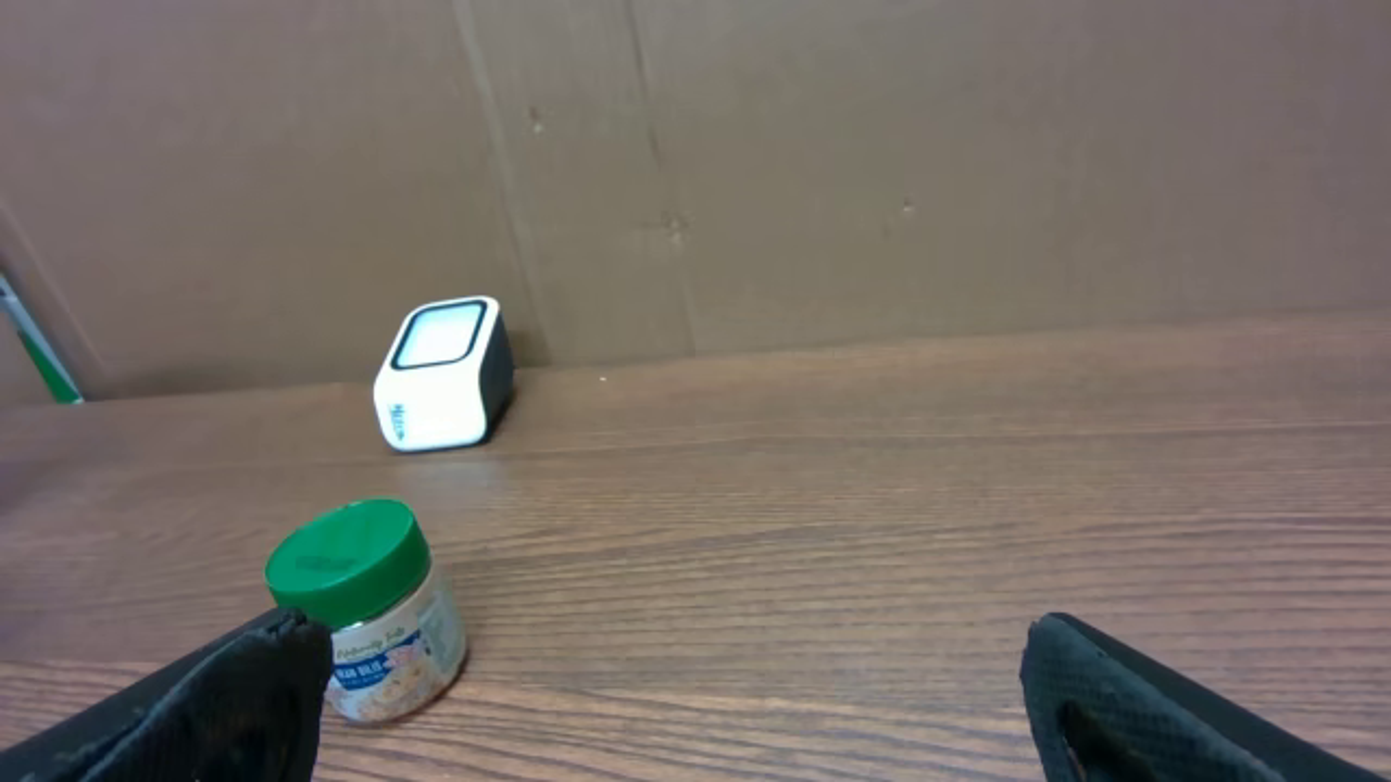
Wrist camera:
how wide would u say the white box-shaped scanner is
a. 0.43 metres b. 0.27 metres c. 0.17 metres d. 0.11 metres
d.
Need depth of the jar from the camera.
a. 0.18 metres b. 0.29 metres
b.
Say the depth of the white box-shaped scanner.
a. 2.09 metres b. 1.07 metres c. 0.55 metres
c.
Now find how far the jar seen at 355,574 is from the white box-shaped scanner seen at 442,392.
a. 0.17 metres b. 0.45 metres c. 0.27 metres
c.
